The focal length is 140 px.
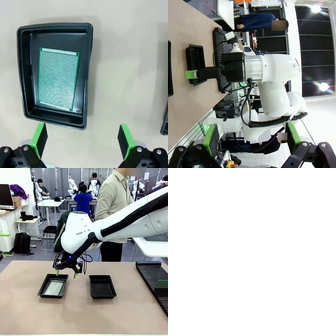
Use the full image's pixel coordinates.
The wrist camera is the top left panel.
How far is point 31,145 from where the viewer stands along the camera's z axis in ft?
0.313

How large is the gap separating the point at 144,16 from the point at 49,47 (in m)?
0.183

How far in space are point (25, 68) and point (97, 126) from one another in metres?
0.191

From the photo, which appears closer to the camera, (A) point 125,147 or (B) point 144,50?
(A) point 125,147

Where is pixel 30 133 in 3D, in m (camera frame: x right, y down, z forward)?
(-0.143, 0.131, 0.321)

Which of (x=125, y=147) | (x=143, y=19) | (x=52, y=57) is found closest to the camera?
(x=125, y=147)

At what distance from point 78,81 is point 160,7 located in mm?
208

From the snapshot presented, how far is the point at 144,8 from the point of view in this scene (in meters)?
0.189

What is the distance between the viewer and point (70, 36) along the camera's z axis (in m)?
0.227

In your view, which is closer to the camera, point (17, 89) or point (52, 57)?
point (52, 57)

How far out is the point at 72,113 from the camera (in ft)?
0.897

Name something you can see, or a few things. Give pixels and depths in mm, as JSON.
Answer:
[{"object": "board", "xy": [58, 81], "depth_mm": 258}]

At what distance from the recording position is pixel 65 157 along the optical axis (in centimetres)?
32.3

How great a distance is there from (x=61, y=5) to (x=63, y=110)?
21.0 centimetres

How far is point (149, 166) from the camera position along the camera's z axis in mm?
84

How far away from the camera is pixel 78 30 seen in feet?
0.688

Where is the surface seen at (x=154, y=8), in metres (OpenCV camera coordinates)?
(0.123, -0.132, 0.185)

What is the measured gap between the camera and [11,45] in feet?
0.843
